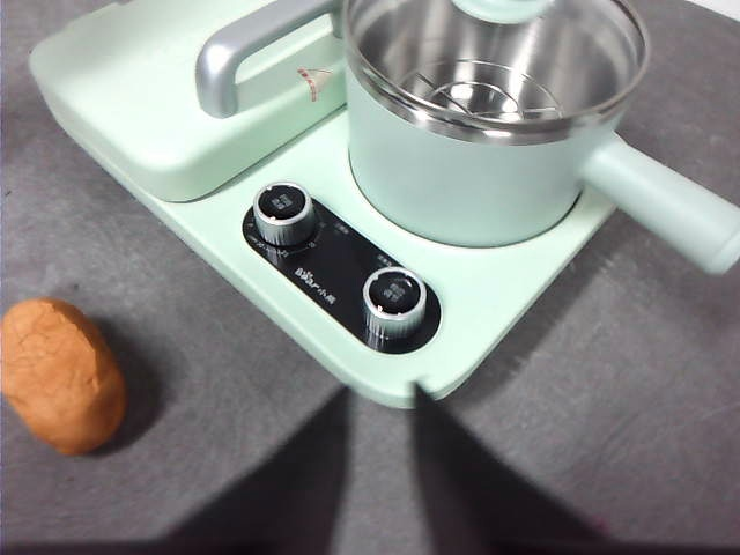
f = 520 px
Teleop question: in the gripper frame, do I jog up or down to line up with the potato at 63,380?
Down
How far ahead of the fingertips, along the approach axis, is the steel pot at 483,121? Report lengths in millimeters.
About 139 millimeters
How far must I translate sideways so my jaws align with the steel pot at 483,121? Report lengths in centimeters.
Right by 4.6 centimeters
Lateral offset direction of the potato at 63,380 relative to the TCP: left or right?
Left
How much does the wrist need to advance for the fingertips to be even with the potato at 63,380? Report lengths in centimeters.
About 12.3 centimeters
